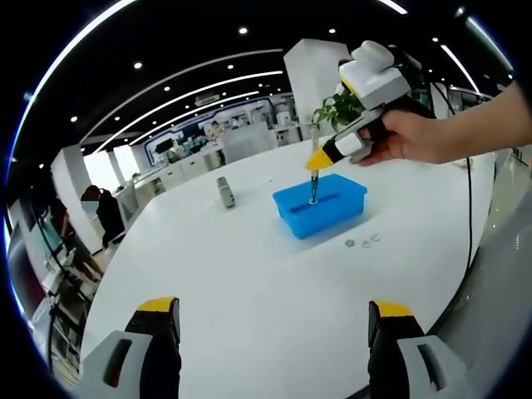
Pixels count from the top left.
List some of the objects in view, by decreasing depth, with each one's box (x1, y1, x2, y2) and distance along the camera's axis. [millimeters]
- green potted plant: [312, 91, 364, 132], 594 mm
- gray cylindrical object: [217, 176, 235, 209], 482 mm
- blue plastic box: [273, 175, 367, 239], 318 mm

